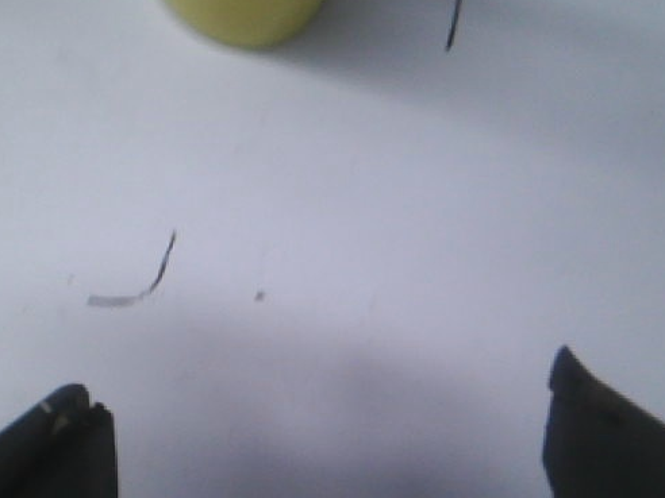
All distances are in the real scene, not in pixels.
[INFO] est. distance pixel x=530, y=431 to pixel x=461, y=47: 15.3 centimeters.
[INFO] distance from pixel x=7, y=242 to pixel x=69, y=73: 6.1 centimeters.
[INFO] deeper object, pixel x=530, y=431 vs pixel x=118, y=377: Pixel x=530, y=431.
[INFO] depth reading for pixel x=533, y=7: 28.4 centimeters.
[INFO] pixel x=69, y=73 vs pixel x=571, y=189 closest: Pixel x=69, y=73.
